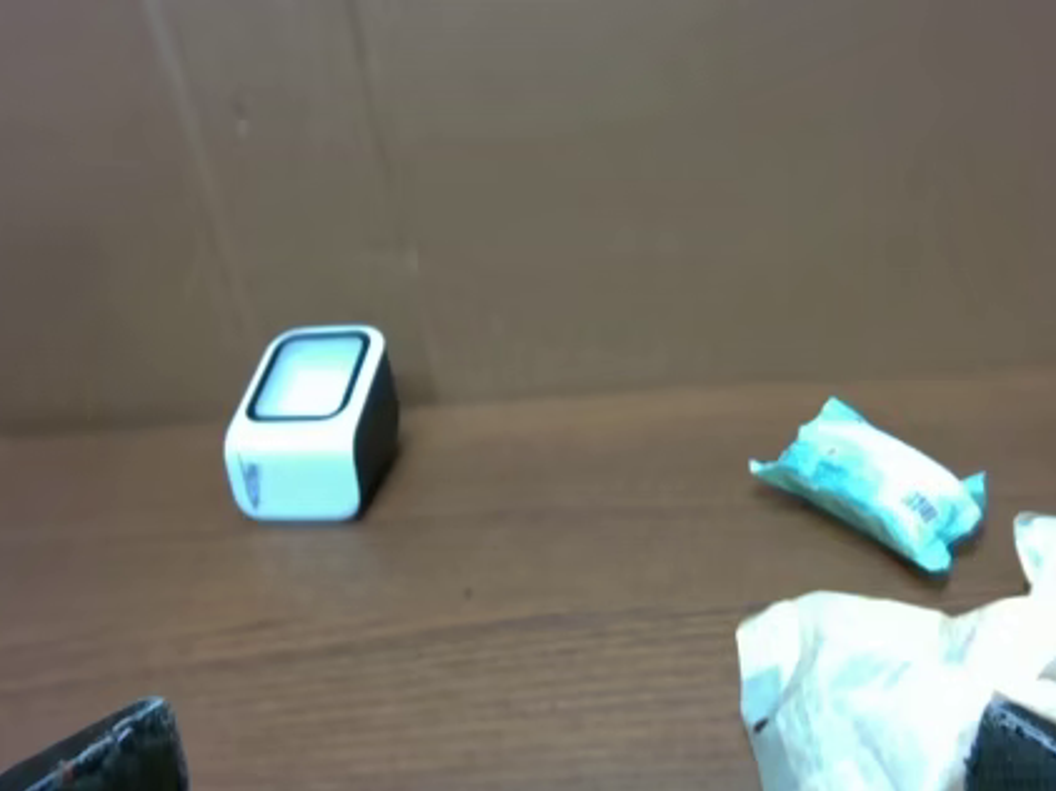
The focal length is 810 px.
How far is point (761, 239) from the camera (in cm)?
58.2
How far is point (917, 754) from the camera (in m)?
0.277
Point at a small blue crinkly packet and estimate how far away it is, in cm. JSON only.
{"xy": [847, 464], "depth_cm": 44.0}
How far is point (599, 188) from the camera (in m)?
0.577
